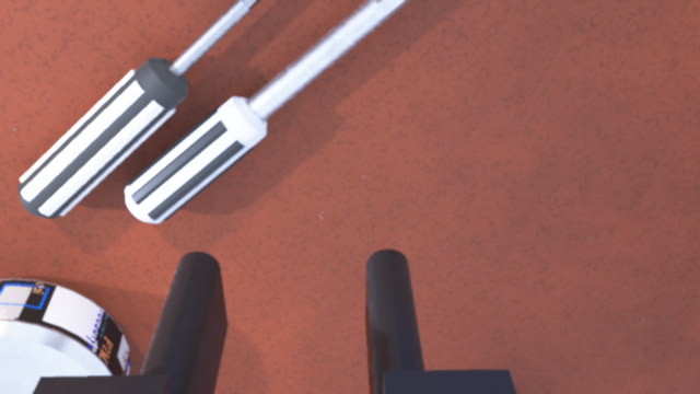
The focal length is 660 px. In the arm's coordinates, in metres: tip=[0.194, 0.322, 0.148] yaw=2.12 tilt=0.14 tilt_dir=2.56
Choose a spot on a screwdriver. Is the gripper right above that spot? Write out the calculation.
Screwdriver: at (242, 123)
Where the gripper would land: (272, 112)
Error right in the picture ≈ -0.011 m
Error up in the picture ≈ -0.001 m
Picture right, in the arm's axes = (cos(yaw), sin(yaw)) = (cos(2.12), sin(2.12)) = (-0.522, 0.853)
Picture up, in the arm's axes = (-sin(yaw), cos(yaw)) = (-0.853, -0.522)
Move = error right × picture right + error up × picture up = -0.011 × (-0.522, 0.853) + (-0.001) × (-0.853, -0.522) = (0.007, -0.009) m
Target = tip + move = (0.194, 0.322) + (0.007, -0.009) = (0.201, 0.313) m
Length of the move = √(0.007² + (-0.009)²) = 0.011 m
Lined up (within 0.02 m)? 0.011 < 0.02, so yes
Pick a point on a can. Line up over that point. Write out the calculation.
Can: at (55, 336)
Where the gripper would land: (272, 112)
Error right in the picture ≈ -0.086 m
Error up in the picture ≈ -0.076 m
Picture right, in the arm's axes = (cos(yaw), sin(yaw)) = (cos(2.12), sin(2.12)) = (-0.522, 0.853)
Picture up, in the arm's axes = (-sin(yaw), cos(yaw)) = (-0.853, -0.522)
Move = error right × picture right + error up × picture up = -0.086 × (-0.522, 0.853) + (-0.076) × (-0.853, -0.522) = (0.110, -0.034) m
Target = tip + move = (0.194, 0.322) + (0.110, -0.034) = (0.304, 0.288) m
Length of the move = √(0.110² + (-0.034)²) = 0.115 m
Lined up before the move (within 0.02 m)? 0.115 ≥ 0.02, so no
